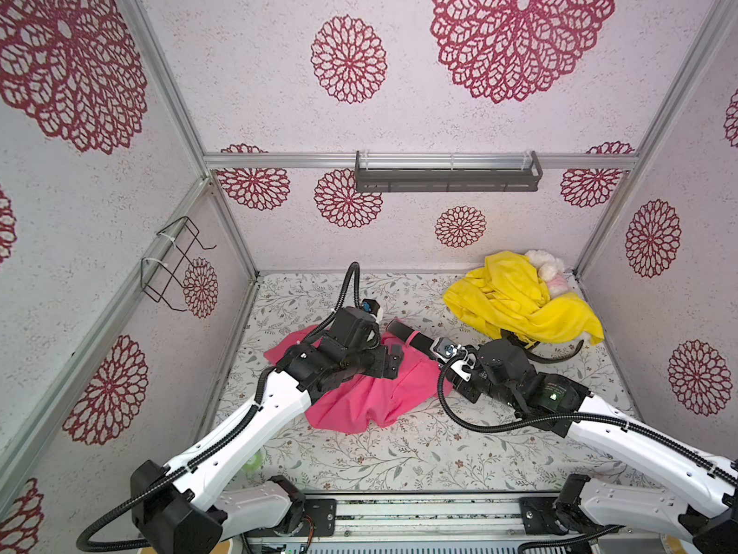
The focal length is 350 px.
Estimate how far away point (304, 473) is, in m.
0.815
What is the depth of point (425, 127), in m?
0.890
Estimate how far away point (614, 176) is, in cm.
100.6
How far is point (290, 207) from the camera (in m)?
1.068
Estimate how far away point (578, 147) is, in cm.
93.7
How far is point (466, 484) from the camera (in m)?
0.803
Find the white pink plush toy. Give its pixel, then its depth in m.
(551, 268), 1.025 m
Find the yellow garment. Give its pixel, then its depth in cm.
(507, 294), 101.0 cm
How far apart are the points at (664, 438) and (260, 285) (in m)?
1.167
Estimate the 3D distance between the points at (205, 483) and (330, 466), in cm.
46.5
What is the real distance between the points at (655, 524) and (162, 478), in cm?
67.9
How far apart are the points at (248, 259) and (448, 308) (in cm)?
71.2
